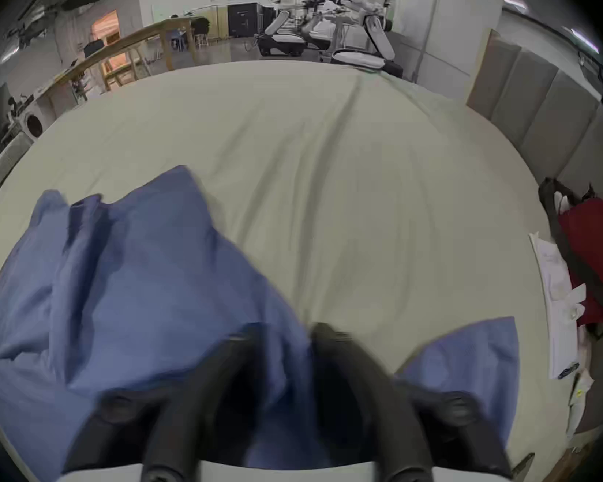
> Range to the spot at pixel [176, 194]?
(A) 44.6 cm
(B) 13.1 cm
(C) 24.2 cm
(B) 13.1 cm
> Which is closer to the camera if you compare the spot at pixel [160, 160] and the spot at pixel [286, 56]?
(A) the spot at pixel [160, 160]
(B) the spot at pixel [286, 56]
(A) the spot at pixel [160, 160]
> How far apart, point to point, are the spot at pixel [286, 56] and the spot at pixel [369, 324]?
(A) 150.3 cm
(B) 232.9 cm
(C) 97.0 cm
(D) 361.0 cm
(D) 361.0 cm
